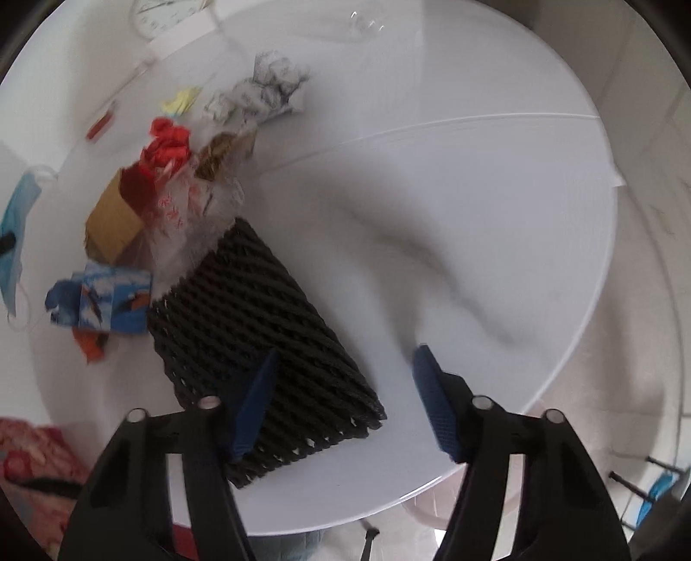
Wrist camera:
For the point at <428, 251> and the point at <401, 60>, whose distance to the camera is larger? the point at <401, 60>
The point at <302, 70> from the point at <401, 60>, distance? 12.4 cm
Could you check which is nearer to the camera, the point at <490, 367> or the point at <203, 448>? the point at <203, 448>
